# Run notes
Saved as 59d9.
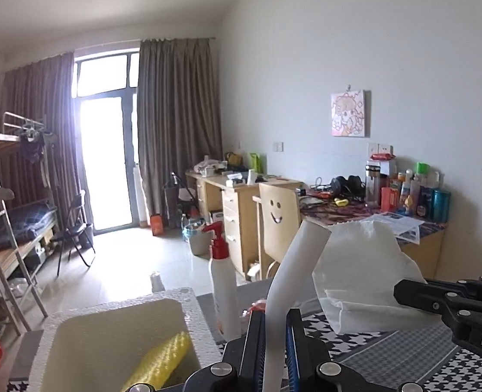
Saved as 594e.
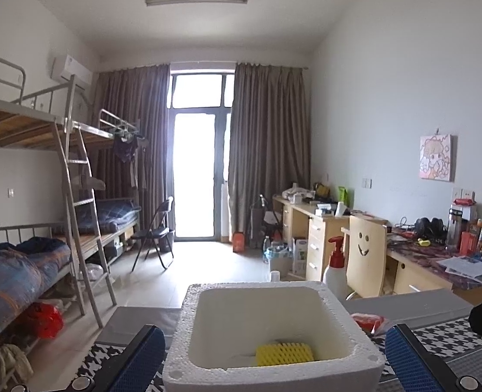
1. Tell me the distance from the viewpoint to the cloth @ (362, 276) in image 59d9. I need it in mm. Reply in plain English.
From where the picture was taken, the cloth @ (362, 276) in image 59d9 is about 165 mm away.
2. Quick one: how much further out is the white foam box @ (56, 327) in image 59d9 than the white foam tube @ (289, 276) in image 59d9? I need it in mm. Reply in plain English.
With the white foam tube @ (289, 276) in image 59d9 set to zero depth, the white foam box @ (56, 327) in image 59d9 sits at 80 mm.
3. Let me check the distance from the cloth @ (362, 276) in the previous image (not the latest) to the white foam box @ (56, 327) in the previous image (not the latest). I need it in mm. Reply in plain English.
The actual distance between the cloth @ (362, 276) in the previous image (not the latest) and the white foam box @ (56, 327) in the previous image (not the latest) is close to 281 mm.
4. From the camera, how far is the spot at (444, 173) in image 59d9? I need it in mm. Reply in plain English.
Looking through the camera, the spot at (444, 173) in image 59d9 is about 966 mm away.
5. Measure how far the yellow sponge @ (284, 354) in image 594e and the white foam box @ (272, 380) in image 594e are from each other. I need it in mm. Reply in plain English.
As the crow flies, the yellow sponge @ (284, 354) in image 594e to the white foam box @ (272, 380) in image 594e is 132 mm.
